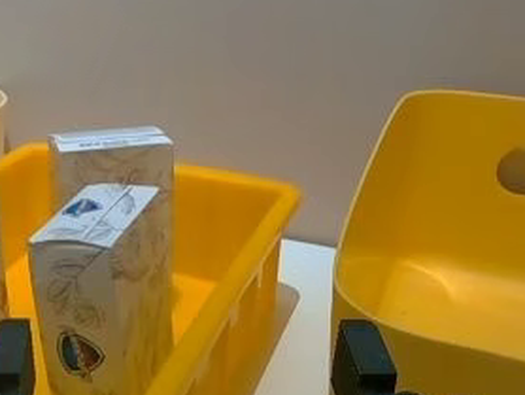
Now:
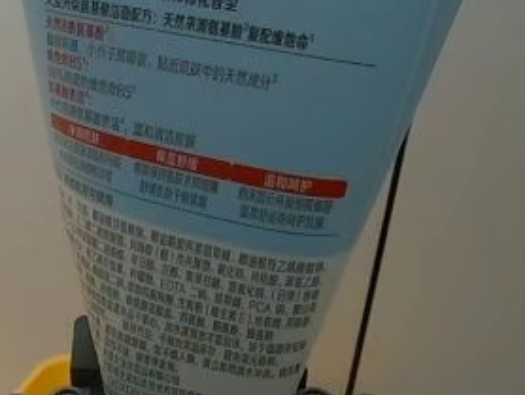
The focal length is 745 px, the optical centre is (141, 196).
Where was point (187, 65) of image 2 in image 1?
out of view
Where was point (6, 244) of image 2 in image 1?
out of view
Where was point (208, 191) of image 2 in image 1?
out of view
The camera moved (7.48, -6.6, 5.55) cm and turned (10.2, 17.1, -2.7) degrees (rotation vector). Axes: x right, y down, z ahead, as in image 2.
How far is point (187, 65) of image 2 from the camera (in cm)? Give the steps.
Match in image 1: out of view, so can't triangulate
Depth by eye ≈ 11.6 cm
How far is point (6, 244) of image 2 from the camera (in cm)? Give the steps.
Match in image 1: out of view, so can't triangulate
Depth by eye ≈ 42.8 cm
